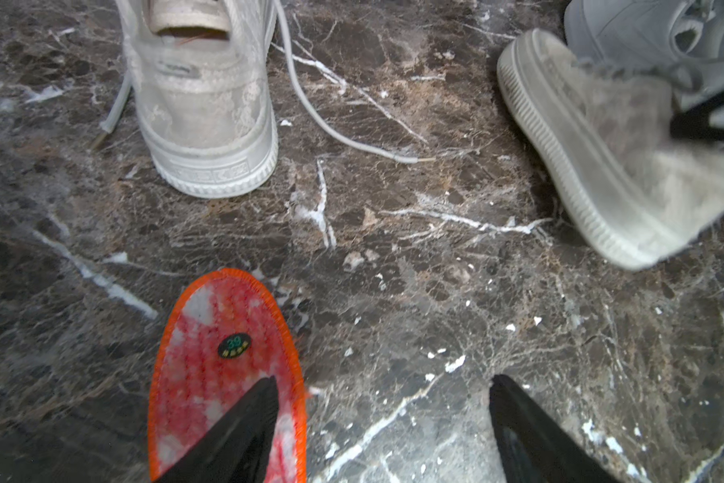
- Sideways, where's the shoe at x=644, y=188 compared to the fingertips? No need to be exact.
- 0.20 m to the right
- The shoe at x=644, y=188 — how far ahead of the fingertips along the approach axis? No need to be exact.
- 0.13 m
